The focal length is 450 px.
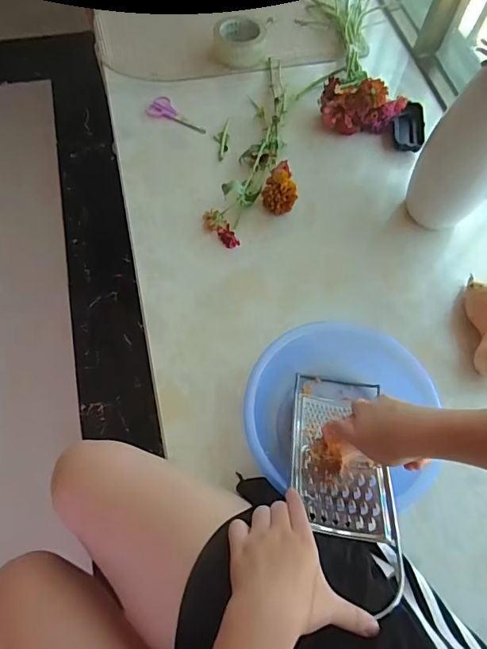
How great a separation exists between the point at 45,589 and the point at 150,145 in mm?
659

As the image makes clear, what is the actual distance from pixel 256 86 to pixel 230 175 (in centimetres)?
21.2

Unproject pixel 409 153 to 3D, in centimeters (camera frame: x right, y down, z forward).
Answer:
(28.7, -29.6, 77.7)

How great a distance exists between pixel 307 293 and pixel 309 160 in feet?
0.835

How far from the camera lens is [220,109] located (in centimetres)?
80.6

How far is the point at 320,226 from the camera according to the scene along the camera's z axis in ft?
2.366

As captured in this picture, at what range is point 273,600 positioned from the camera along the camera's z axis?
12.44 inches

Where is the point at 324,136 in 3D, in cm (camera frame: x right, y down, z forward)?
(14.3, -33.4, 79.8)

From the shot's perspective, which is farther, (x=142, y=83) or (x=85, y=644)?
(x=142, y=83)

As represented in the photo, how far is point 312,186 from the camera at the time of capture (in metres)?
0.749

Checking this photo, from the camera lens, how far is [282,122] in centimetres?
78.8

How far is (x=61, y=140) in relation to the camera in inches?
54.62

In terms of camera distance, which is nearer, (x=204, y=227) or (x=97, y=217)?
(x=204, y=227)

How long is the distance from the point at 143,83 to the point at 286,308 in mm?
510

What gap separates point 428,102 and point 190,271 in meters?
0.611

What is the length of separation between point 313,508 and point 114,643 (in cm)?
25.6

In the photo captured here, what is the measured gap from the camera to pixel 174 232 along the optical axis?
701mm

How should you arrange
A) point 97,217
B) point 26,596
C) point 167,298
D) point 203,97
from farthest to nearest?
point 97,217 > point 203,97 > point 167,298 > point 26,596

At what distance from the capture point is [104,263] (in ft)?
3.907

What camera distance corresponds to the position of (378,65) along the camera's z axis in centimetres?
127.0

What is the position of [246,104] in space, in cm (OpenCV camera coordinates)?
(0.5, -39.6, 80.8)

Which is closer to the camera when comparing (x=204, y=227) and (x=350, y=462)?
(x=350, y=462)

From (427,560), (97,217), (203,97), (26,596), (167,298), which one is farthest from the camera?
(97,217)
